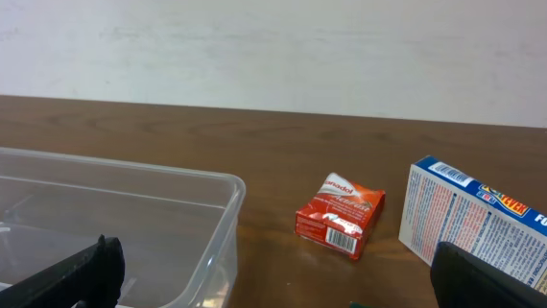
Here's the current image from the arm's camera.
Which is the far one, the red packet located at 341,215 or the blue-and-white flat box located at 492,223?
Answer:
The red packet
Find the distance between the spot at 25,248 and the camera. Measure in cm.
Answer:
32.2cm
Between the white wall located at 280,37 and the spot at 392,222, which is at greater depth?
Answer:
The white wall located at 280,37
What's the camera's distance to the spot at 202,94 (cm)?
Answer:
62.4cm
Estimate depth: the spot at 325,78. Measure in cm.
Answer:
56.9cm
Pick the farther one: the spot at 262,13 or the spot at 275,173.
Answer:
The spot at 262,13
How far away from the viewer does the spot at 35,101 sit (cm)?
Answer:
68.0cm
